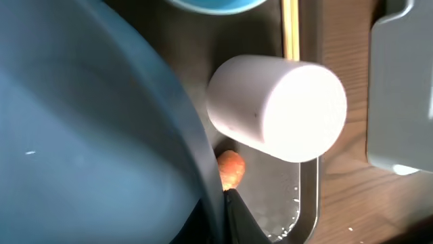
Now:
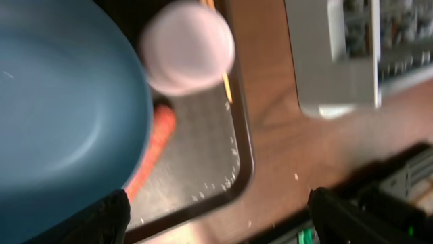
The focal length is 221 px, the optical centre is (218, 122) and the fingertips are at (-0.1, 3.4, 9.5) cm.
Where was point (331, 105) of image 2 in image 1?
[409, 167]
